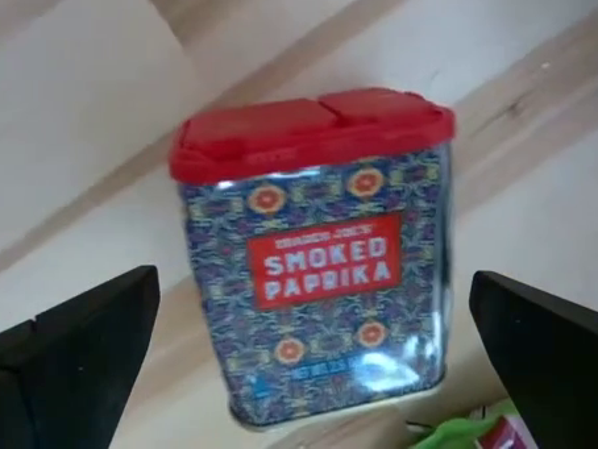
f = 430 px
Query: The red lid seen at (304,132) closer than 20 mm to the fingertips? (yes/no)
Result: no
